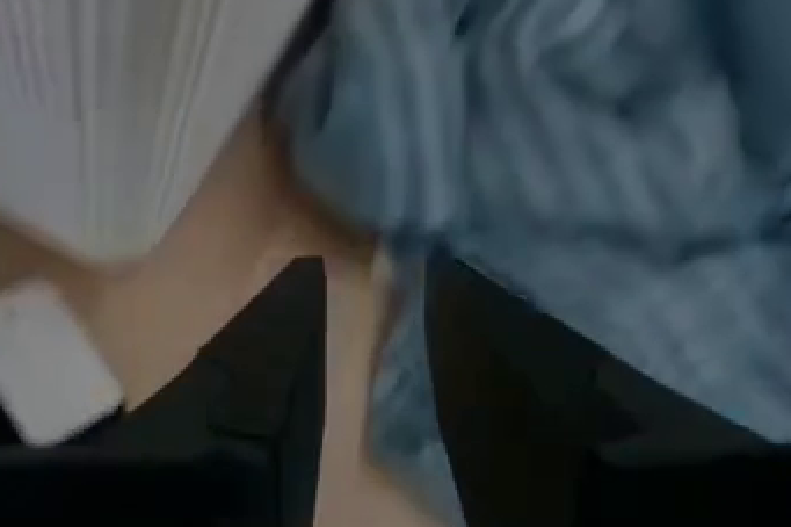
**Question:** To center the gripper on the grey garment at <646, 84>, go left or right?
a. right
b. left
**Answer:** a. right

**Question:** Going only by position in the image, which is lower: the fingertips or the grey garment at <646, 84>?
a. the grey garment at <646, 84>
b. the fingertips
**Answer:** b. the fingertips

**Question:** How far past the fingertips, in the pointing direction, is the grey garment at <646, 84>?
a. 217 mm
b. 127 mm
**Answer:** a. 217 mm

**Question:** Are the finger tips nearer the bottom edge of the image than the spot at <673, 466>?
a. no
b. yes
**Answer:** a. no

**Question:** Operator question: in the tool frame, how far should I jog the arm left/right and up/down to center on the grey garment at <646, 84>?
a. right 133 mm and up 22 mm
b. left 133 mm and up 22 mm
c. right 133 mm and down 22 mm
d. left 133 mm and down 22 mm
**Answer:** c. right 133 mm and down 22 mm

